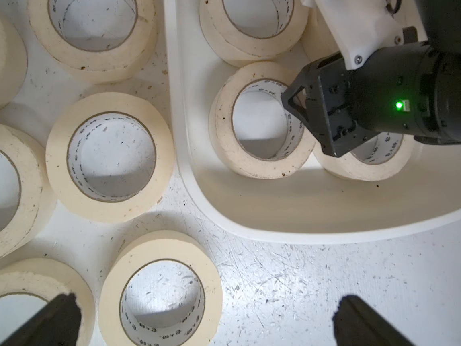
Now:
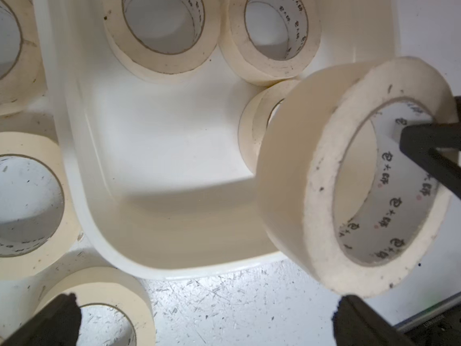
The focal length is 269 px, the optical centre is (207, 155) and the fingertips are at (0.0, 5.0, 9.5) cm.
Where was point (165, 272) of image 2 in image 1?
[246, 230]
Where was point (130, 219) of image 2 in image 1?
[216, 177]
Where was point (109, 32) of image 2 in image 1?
[208, 14]
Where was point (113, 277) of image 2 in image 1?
[188, 239]
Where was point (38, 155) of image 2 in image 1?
[139, 115]
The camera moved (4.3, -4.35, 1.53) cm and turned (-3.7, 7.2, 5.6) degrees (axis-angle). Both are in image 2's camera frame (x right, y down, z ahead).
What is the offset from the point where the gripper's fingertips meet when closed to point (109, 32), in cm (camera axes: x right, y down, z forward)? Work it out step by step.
In image 1: (208, 14)
Lens distortion: small
Without the rotation = (208, 14) rotated by (3.7, -7.2, -5.6) degrees = (158, -8)
Shift in x = 158 - 109 = 49 px
Pixels from centre = 158 - 207 = -49 px
Depth = (focal length × move right - pixels from centre × move ahead) / shift = (269 × 4.3 - (-49) × 1.53) / 49 = (1156.7 - (-74.97)) / 49 = 1231.67 / 49 = 25.1 cm
Right of the camera ≈ -9.2 cm
Down from the camera ≈ -10.7 cm
From the fingertips = (right, down, depth) - fingertips = (-9.2, -10.7, 25.1) - (0.0, 5.0, 9.5) = (-9.2, -15.7, 15.6) cm
Between the fingers? no
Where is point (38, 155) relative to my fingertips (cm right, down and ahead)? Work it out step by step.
In image 1: (139, 115)
Lens distortion: small
Without the rotation = (139, 115) rotated by (3.7, -7.2, -5.6) degrees = (96, 104)
Shift in x = 96 - 38 = 58 px
Pixels from centre = 96 - 207 = -111 px
Depth = (focal length × move right - pixels from centre × move ahead) / shift = (269 × 4.3 - (-111) × 1.53) / 58 = (1156.7 - (-169.83)) / 58 = 1326.53 / 58 = 22.9 cm
Right of the camera = (x - centre x) × depth / focal length = (38 - 207) × 22.9 / 269 = -14.4 cm
Down from the camera = (y - centre y) × depth / focal length = (155 - 155) × 22.9 / 269 = 0.0 cm
From the fingertips = (right, down, depth) - fingertips = (-14.4, 0.0, 22.9) - (0.0, 5.0, 9.5) = (-14.4, -5.0, 13.4) cm
Between the fingers? no
